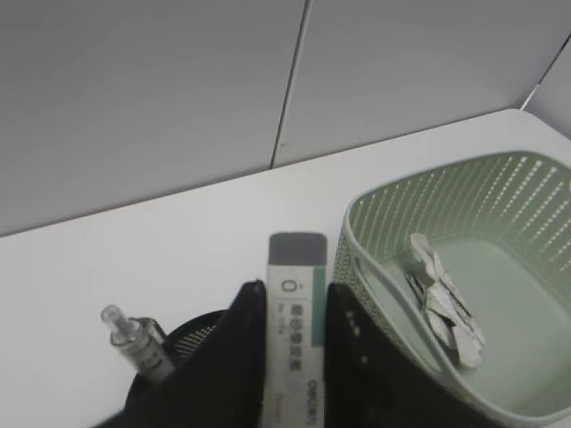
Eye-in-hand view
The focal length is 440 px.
foreground pick, the point at (15, 131) vs the point at (474, 276) - The point at (15, 131).
larger camera distance the point at (128, 284) or the point at (320, 119) - The point at (320, 119).
the point at (320, 119)–the point at (305, 34) distance - 94 millimetres.
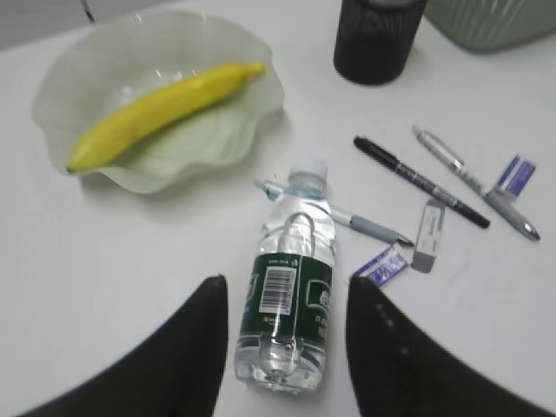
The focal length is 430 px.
larger camera distance the point at (242, 367) or the point at (438, 153) - The point at (438, 153).
the point at (80, 343)–the point at (438, 153) distance - 340 millimetres.
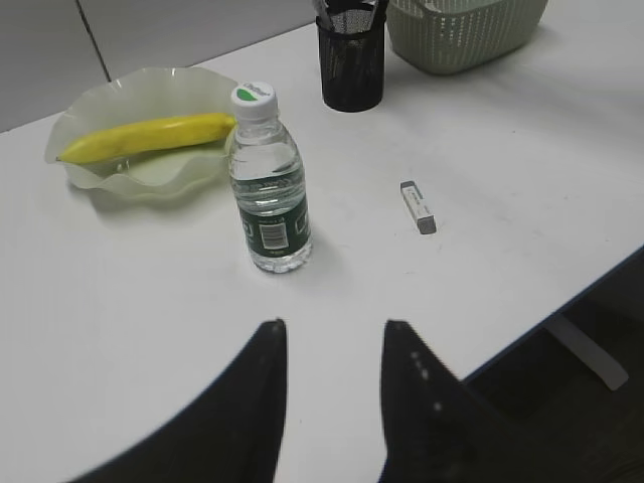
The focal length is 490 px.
larger camera distance the point at (506, 261) or the point at (263, 203) - The point at (506, 261).
the point at (522, 105)–the point at (484, 247) distance - 236 millimetres.
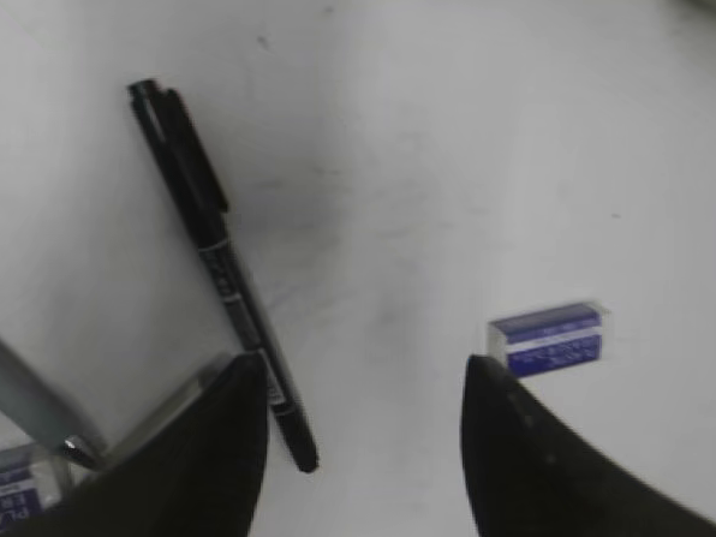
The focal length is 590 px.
larger camera distance the point at (608, 410) or the point at (248, 130) - The point at (608, 410).
the point at (475, 308)–the point at (515, 371) distance - 29 millimetres.
